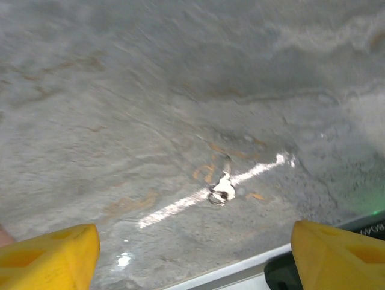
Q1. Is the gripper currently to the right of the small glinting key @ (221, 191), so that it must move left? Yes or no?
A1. no

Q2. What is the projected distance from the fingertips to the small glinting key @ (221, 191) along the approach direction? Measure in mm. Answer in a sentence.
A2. The approach-axis offset between the TCP and the small glinting key @ (221, 191) is 78 millimeters.

